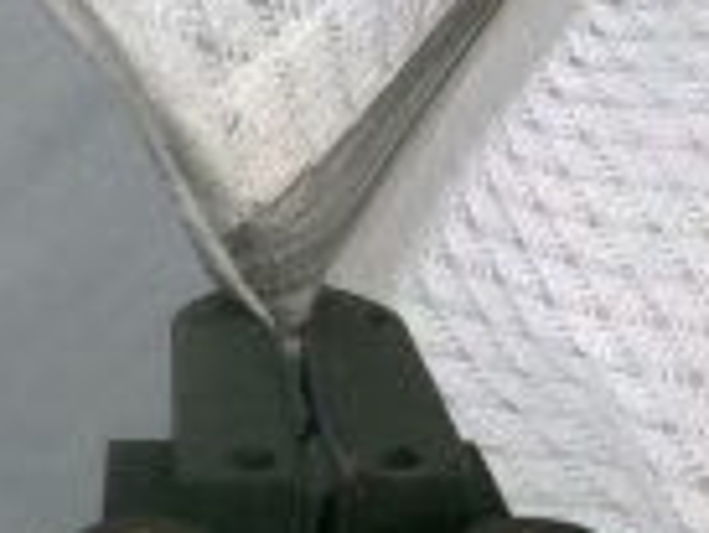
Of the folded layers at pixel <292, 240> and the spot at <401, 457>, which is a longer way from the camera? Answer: the folded layers at pixel <292, 240>
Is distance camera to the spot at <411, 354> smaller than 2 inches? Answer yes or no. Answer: no
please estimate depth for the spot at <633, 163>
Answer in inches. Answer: ~8 inches
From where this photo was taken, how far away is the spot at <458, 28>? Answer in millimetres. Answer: ~185 millimetres
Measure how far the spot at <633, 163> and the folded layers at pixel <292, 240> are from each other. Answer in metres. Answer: ~0.08 metres
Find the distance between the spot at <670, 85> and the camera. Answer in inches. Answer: ~8 inches
